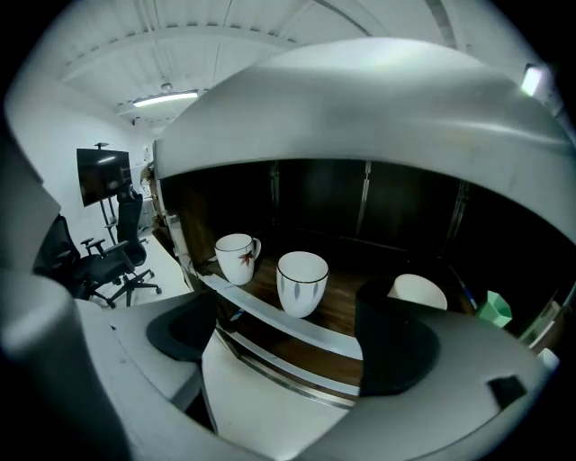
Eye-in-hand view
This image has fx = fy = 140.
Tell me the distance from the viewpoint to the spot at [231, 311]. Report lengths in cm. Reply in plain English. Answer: It's 46.6cm away.
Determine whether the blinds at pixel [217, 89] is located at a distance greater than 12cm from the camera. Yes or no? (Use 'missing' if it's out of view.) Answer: missing
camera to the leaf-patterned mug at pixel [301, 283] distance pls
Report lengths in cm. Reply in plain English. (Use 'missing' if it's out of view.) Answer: The leaf-patterned mug at pixel [301, 283] sits about 16.8cm away.
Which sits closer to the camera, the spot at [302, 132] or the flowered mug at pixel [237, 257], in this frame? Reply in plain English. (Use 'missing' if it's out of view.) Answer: It's the spot at [302, 132].
